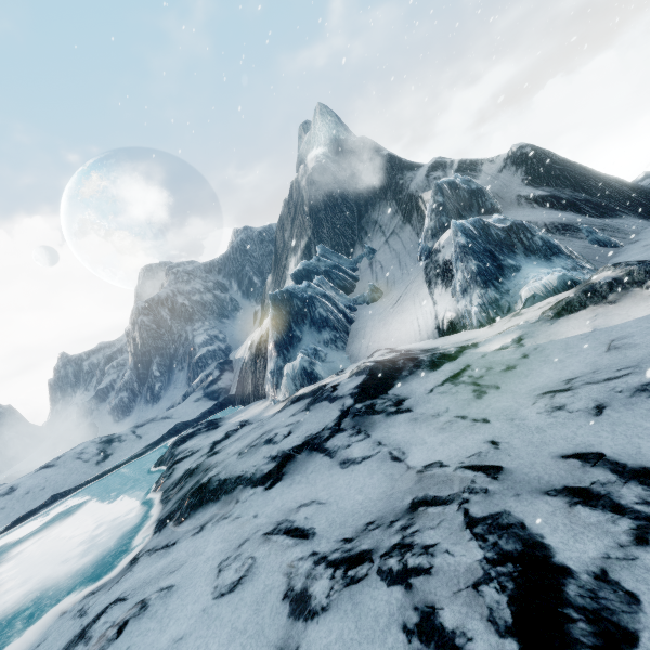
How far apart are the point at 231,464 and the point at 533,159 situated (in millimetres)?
32968

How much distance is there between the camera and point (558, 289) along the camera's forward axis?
15051 mm

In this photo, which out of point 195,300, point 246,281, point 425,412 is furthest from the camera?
point 246,281

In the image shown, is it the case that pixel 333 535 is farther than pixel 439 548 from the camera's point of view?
Yes

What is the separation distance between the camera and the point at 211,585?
19.5 ft

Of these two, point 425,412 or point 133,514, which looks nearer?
point 425,412

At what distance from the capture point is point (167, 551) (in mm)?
8332

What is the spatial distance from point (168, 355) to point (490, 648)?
67010 mm

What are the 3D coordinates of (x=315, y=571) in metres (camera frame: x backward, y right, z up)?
(-4.99, -0.14, -3.60)

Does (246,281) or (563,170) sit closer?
(563,170)

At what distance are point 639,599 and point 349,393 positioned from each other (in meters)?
9.72

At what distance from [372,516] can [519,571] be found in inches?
110

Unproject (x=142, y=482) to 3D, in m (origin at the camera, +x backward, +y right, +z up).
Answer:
(-19.93, -10.70, -9.23)

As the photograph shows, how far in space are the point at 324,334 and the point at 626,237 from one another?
769 inches

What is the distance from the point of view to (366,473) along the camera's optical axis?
763 cm

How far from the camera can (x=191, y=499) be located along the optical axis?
35.0 ft

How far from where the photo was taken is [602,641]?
2716 mm

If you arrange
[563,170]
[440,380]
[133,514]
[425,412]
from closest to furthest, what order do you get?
[425,412] → [440,380] → [133,514] → [563,170]

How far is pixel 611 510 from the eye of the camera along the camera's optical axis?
3.92m

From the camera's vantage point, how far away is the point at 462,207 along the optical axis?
28.0 m

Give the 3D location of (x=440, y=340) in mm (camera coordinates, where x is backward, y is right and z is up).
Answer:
(-18561, 6127, -844)

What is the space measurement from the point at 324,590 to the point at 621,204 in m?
32.7

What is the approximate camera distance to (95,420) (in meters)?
62.1
